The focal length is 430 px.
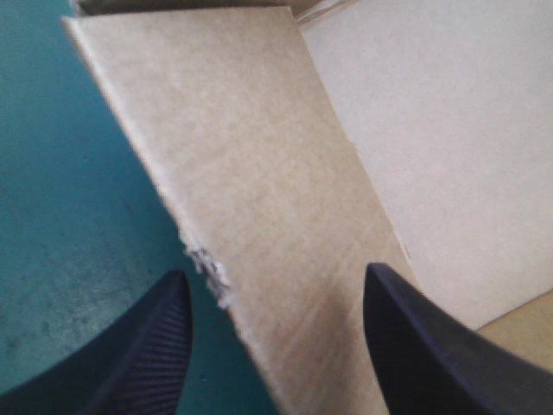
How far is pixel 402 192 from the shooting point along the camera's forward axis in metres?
0.211

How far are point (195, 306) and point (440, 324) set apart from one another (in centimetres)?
15.2

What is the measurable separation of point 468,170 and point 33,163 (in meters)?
0.211

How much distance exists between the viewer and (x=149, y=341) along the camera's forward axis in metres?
0.085

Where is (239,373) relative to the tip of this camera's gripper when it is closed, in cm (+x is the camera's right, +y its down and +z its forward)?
(-1.9, 6.4, 9.8)

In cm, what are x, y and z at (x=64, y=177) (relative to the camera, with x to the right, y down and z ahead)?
(-10.1, -0.4, 20.7)

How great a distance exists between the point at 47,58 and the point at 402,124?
0.171 meters

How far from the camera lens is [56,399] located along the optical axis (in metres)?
0.063

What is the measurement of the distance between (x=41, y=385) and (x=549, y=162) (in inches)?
9.01

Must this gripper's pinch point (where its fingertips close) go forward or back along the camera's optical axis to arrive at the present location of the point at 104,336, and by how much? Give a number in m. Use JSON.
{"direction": "back", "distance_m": 0.036}

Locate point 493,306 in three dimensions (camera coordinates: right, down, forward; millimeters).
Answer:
(112, 61, 219)

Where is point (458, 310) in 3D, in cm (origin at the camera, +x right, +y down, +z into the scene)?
(9.4, 6.3, 21.8)

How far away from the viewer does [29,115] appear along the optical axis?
20.4 cm

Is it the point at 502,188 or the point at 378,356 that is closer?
the point at 378,356

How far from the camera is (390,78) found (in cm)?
20.6

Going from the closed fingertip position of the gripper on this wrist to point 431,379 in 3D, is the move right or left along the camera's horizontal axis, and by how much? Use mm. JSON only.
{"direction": "right", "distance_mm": 26}

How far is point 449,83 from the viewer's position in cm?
20.7

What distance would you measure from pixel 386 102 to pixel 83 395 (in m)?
0.180

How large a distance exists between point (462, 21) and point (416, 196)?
0.282 ft

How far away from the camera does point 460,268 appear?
216mm

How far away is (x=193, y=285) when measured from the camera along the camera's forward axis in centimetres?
21.4

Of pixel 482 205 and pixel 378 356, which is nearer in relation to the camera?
pixel 378 356

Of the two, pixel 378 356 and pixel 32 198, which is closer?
pixel 378 356

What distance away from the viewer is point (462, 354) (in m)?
0.073

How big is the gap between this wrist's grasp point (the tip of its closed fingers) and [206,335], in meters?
0.111
